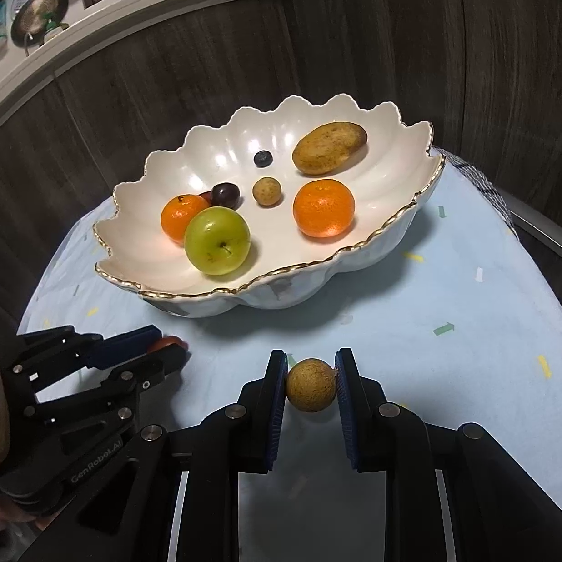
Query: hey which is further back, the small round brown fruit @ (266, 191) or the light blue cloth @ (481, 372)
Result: small round brown fruit
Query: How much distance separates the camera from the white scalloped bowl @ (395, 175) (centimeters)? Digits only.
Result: 21.6
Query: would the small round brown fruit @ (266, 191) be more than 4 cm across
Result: no
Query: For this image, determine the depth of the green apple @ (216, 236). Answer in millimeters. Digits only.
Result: 175
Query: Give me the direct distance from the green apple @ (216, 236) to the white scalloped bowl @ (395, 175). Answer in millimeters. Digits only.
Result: 152
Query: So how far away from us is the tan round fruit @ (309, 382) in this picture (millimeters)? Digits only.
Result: 102
